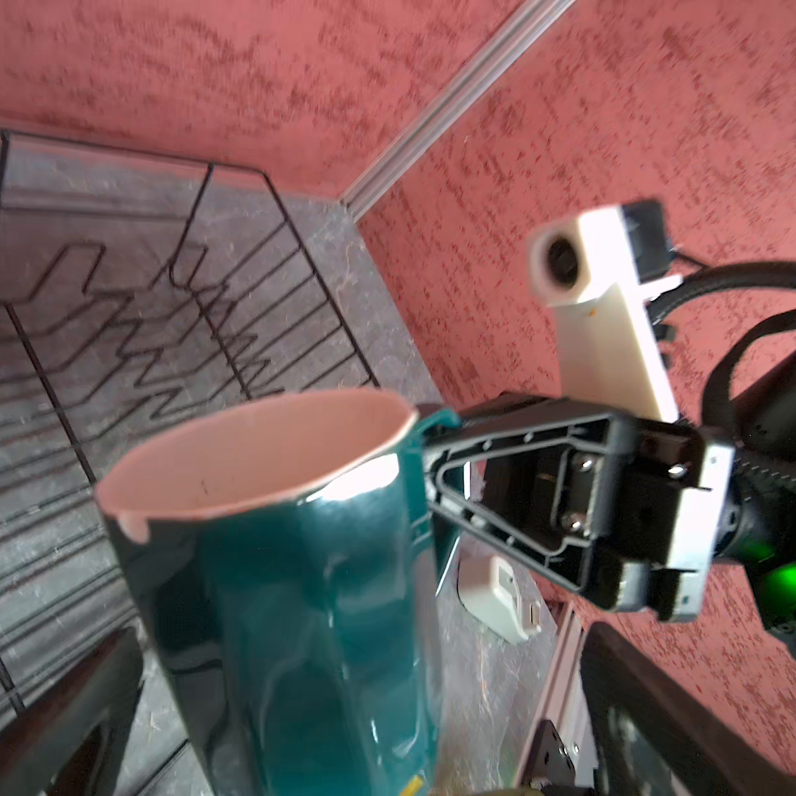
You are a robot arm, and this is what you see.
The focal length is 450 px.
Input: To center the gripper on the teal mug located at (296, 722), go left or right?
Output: The teal mug located at (296, 722)? left.
